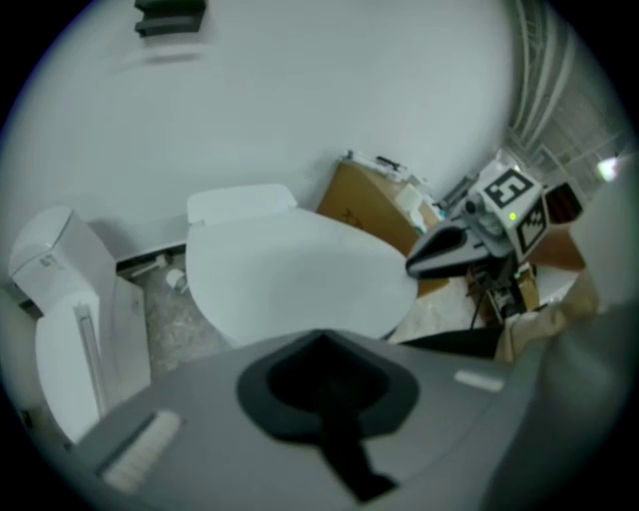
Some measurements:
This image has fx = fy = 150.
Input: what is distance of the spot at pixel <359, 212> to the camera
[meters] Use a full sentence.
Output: Relative to the camera, the spot at pixel <359, 212> sits at a depth of 0.754 m.
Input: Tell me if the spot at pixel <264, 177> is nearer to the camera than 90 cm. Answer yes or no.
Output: yes
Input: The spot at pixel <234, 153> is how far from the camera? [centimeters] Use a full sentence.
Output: The range from the camera to the spot at pixel <234, 153> is 47.7 cm.
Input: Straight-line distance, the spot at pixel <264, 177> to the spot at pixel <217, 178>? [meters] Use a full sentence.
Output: The spot at pixel <264, 177> and the spot at pixel <217, 178> are 0.214 m apart.
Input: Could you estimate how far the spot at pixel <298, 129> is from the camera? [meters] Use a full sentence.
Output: Along the camera's viewing axis, the spot at pixel <298, 129> is 0.519 m out.
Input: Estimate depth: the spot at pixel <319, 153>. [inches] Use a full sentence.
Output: In camera coordinates, the spot at pixel <319, 153> has a depth of 26.6 in.
